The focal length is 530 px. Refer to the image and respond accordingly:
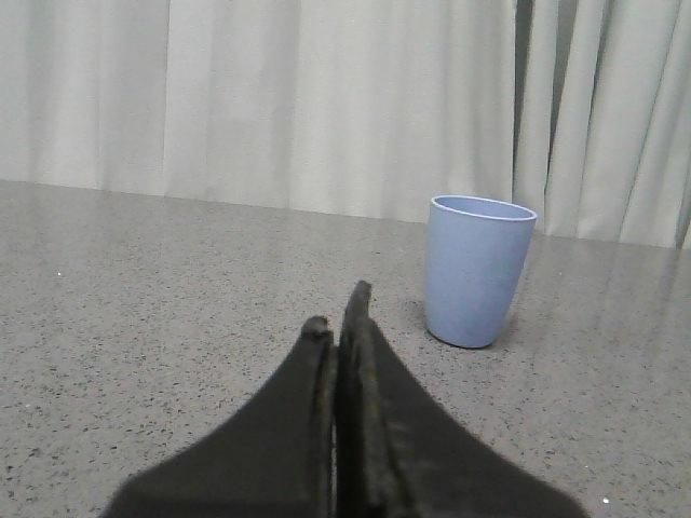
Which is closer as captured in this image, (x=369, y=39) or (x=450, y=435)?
(x=450, y=435)

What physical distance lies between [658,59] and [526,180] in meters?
0.245

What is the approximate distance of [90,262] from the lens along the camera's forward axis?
1.609 ft

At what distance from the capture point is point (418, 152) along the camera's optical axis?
0.780 meters

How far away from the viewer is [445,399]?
330mm

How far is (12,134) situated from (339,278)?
0.541 meters

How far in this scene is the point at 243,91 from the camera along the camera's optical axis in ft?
2.433

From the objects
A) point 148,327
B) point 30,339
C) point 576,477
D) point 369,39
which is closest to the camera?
point 576,477

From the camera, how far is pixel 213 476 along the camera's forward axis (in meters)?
0.059

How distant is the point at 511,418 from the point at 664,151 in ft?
2.161

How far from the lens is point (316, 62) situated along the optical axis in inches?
29.02

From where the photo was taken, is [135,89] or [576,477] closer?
[576,477]

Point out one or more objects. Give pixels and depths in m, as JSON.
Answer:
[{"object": "blue cup", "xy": [476, 270], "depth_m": 0.377}]

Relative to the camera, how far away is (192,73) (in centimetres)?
73.1

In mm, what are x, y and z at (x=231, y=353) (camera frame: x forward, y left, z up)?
(356, 77, -79)

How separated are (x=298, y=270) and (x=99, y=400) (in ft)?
0.873

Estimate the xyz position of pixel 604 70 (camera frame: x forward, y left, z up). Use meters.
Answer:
(0.775, -0.374, 0.239)

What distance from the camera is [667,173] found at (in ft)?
2.698
